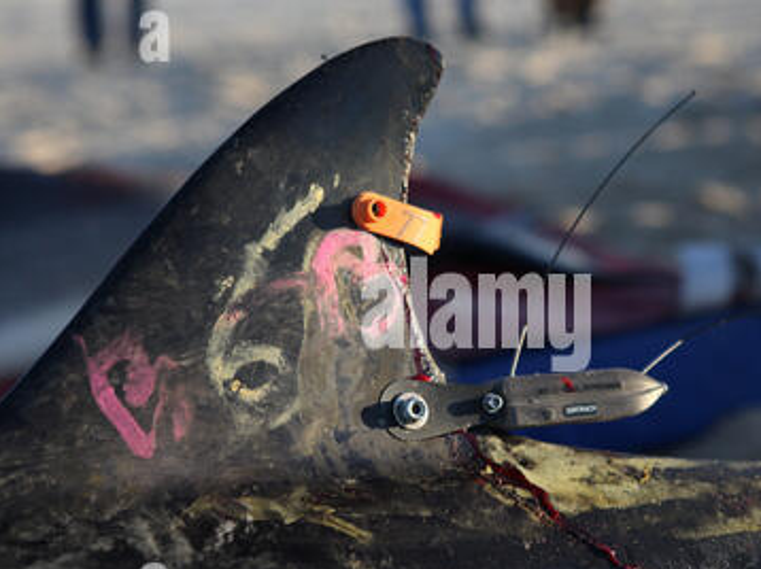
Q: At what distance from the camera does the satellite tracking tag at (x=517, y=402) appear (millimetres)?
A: 695 mm
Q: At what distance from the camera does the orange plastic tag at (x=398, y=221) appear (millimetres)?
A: 689 mm
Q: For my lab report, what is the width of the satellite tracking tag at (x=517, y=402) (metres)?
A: 0.023 m
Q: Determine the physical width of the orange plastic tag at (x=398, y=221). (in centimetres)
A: 1.6 cm
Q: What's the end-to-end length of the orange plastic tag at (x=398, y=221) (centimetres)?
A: 4.2 cm
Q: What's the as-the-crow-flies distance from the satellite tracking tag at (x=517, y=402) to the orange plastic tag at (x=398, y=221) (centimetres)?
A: 10.0 cm
